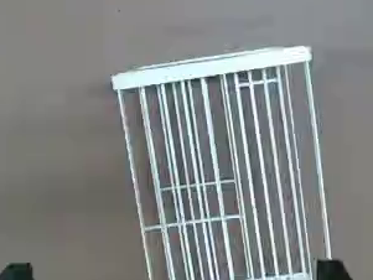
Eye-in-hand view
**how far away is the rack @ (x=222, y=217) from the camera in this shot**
Roughly 21.3 in.

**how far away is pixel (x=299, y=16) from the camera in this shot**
Roughly 22.7 in.

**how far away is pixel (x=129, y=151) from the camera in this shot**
Roughly 20.1 in.

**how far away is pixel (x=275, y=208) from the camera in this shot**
Roughly 24.7 in.

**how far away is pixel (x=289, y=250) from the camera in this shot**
Roughly 25.1 in.

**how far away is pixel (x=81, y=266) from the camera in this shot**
Roughly 25.6 in.

